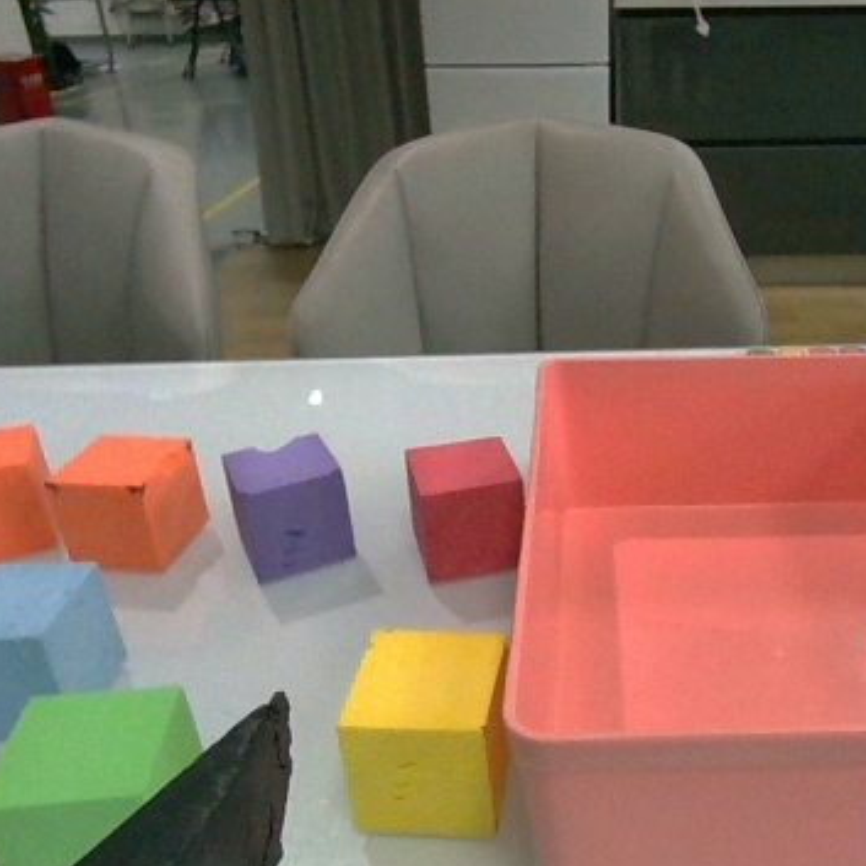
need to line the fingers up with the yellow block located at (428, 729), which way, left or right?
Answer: left
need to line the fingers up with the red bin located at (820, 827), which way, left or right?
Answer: right
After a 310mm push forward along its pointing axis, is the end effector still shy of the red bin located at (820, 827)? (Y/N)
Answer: N
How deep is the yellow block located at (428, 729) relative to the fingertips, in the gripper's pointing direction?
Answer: approx. 208mm
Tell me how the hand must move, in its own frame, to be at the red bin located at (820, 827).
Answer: 78mm right, 203mm down and 164mm forward
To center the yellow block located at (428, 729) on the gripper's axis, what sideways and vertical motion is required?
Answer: 66mm left and 199mm down
